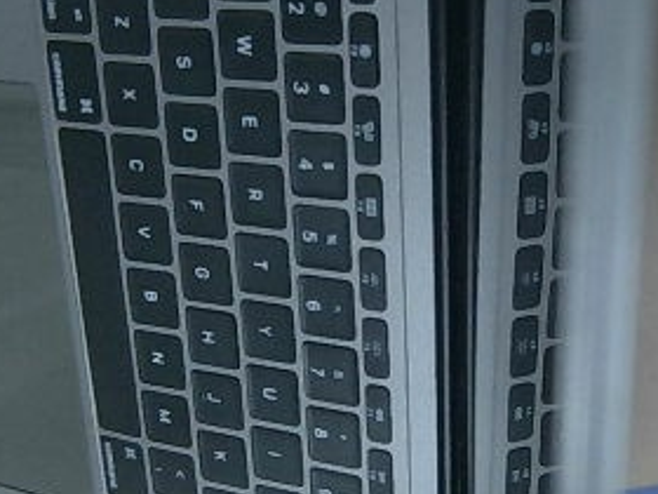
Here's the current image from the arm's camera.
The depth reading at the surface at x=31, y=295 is 35.9 centimeters.
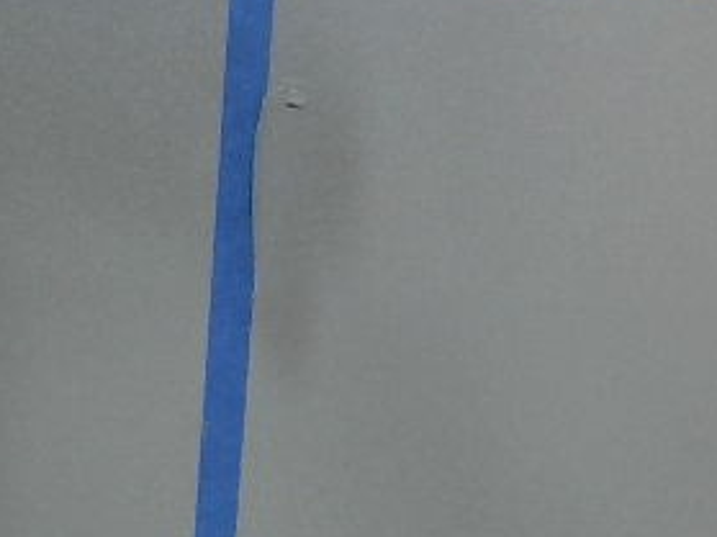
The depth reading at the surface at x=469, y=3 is 27.6 centimeters.
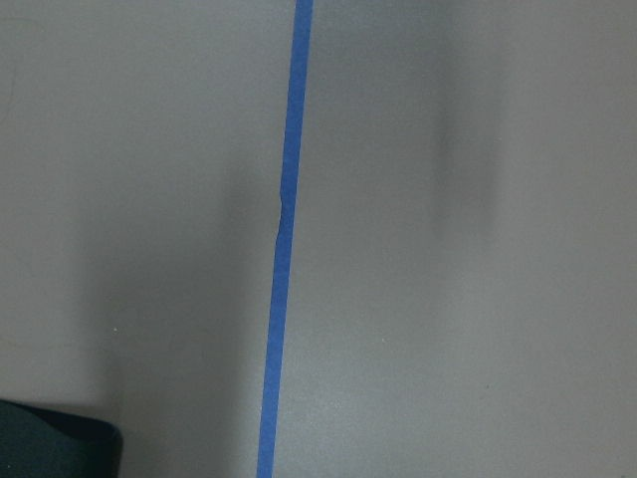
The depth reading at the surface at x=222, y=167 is 27.9 centimeters.
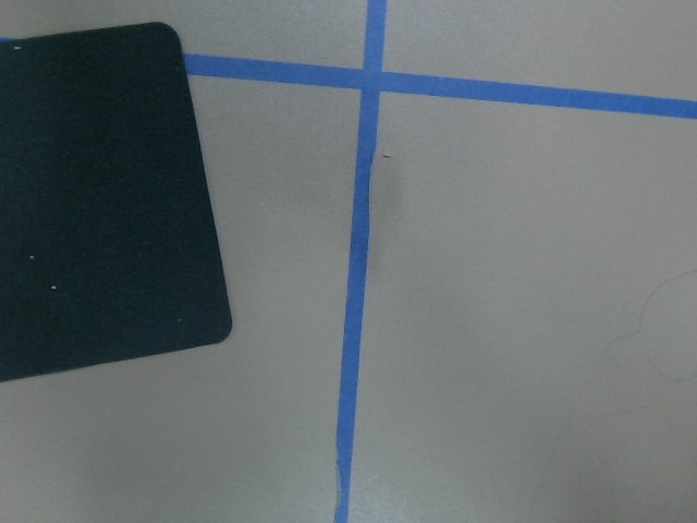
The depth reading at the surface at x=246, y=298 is 26.8 centimeters.
